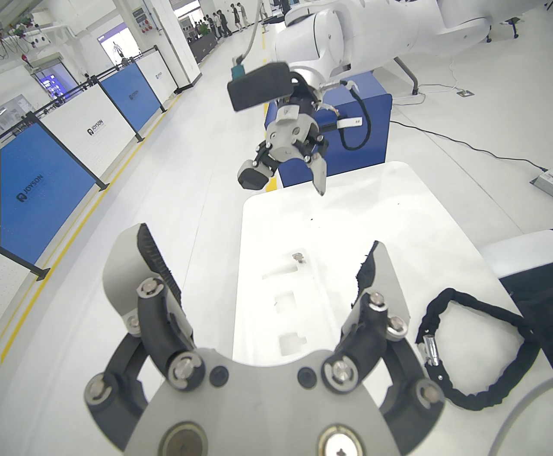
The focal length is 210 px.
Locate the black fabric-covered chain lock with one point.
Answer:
(476, 345)

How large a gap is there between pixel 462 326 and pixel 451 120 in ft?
6.984

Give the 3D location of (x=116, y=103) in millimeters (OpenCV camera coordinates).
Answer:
(-2570, -2211, 3397)

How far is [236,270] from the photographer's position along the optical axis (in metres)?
1.393

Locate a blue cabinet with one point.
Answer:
[373, 115]

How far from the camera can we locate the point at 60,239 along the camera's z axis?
2.343 m

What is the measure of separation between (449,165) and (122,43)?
7118 millimetres

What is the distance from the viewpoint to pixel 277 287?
1.692ft

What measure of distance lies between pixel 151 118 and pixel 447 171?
543.9 cm

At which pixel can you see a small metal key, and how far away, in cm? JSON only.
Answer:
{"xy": [298, 258], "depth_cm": 54.4}

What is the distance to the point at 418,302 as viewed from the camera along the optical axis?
42.7 cm

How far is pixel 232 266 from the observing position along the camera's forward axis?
141.9 centimetres

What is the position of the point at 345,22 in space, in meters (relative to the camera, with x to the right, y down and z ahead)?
(0.125, -0.324, 0.297)

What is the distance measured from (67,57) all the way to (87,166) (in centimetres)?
409.5

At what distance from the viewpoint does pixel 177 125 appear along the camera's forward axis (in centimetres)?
368.5

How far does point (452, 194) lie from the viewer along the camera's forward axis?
4.100 ft

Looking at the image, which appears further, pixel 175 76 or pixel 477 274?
pixel 175 76

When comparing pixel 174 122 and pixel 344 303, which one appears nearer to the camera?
pixel 344 303

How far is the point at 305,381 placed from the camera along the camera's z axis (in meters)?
0.061

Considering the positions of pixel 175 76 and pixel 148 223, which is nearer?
pixel 148 223
